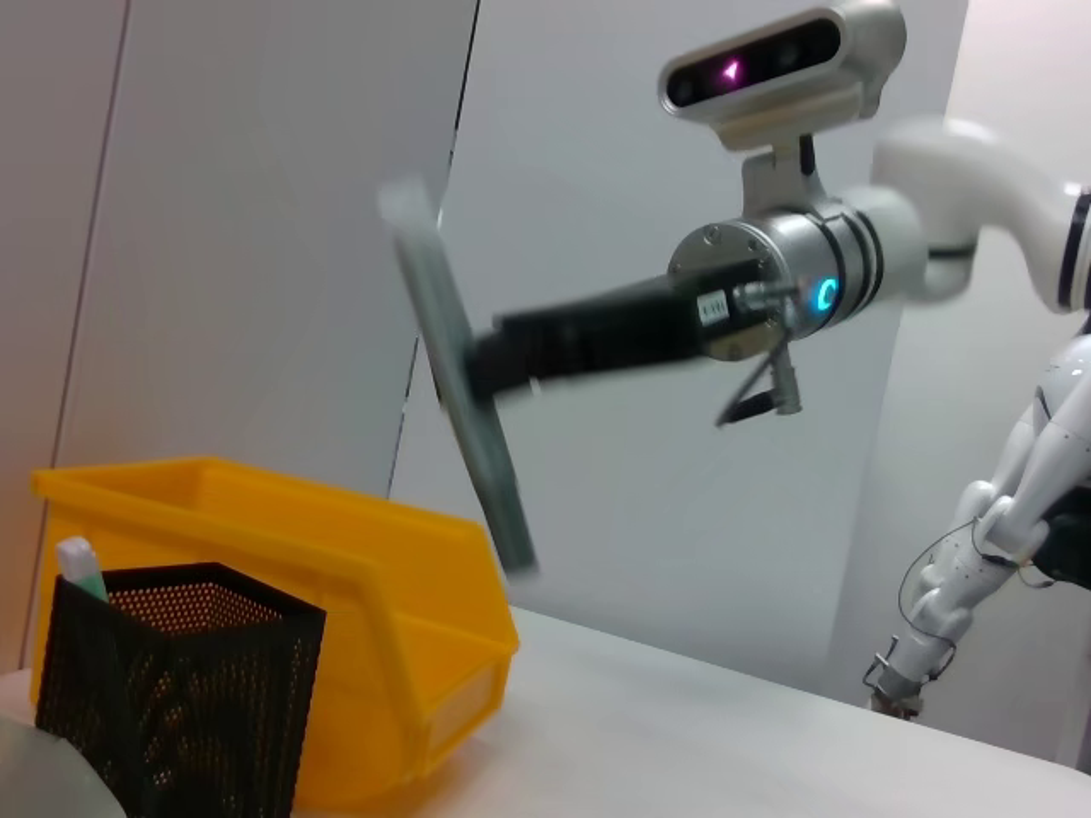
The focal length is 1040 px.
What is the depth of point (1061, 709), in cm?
247.1
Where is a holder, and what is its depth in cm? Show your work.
Position in the image: (171, 691)
Endpoints: (43, 671), (309, 711)
Size in the image = sqrt((309 - 43)**2 + (711 - 671)**2) = 269 px
Physical size ~ 9.7 cm
Distance = focal length * physical size / size in the image = 1040 * 9.7 / 269 = 37.5 cm
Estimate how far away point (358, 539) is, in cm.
59.4
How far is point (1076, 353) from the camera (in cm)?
190.9
